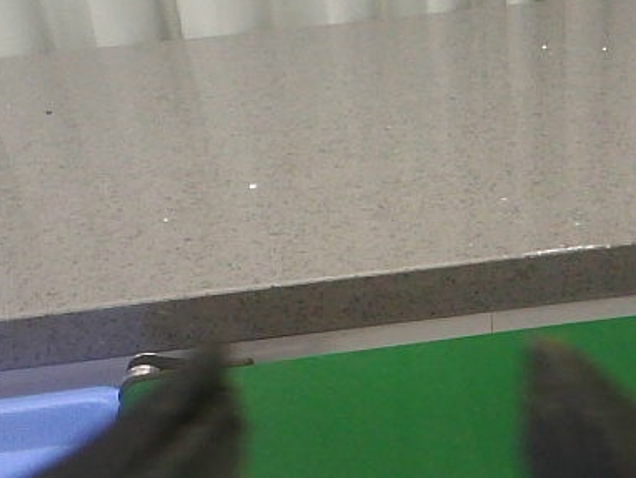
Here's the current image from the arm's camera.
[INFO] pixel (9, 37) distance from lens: 1085 mm.
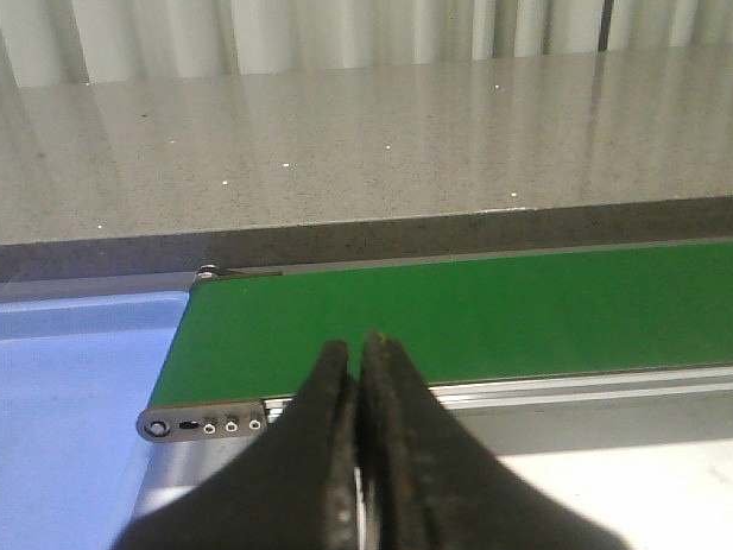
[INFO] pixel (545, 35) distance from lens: 1079 mm.
